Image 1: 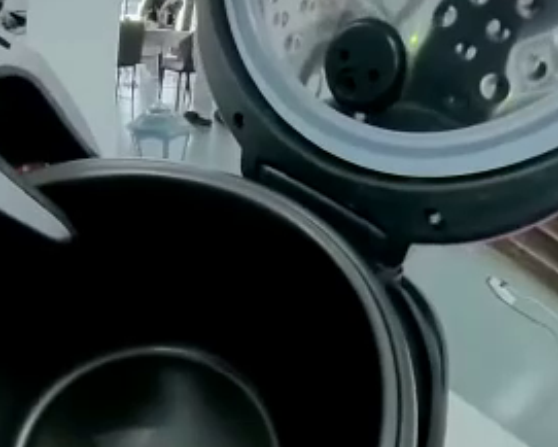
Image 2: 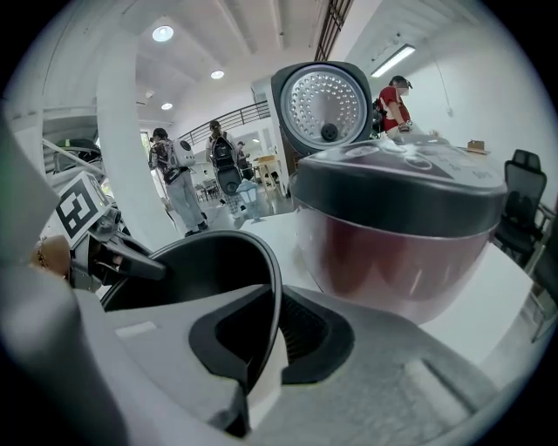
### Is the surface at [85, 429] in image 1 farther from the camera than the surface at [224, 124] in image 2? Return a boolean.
False

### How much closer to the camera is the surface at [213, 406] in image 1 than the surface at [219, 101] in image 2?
4.336 m.

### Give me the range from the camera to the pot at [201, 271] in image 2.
0.176 m.

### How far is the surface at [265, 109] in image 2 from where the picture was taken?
4.779 m.

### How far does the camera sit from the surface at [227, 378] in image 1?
0.196 m.

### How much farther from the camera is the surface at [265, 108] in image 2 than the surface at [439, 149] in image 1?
4.634 m.

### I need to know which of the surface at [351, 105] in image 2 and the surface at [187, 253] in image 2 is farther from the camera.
The surface at [351, 105] in image 2.

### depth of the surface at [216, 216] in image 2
2.674 m.

